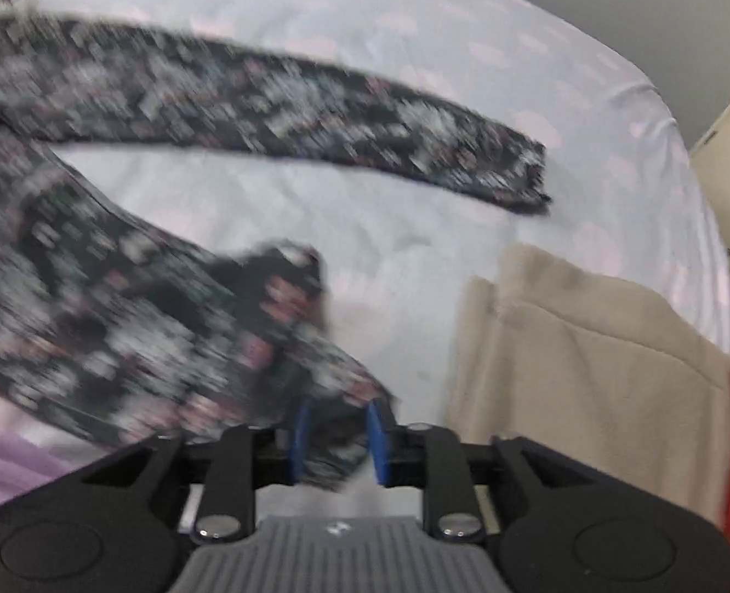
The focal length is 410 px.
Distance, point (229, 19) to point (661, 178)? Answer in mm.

About 708 mm

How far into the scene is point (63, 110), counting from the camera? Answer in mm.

About 326 mm

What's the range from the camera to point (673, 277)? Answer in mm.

About 403 mm

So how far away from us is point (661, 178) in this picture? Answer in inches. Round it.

About 20 in

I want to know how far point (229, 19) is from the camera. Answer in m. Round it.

About 0.47 m

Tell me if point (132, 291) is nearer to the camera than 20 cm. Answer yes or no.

No

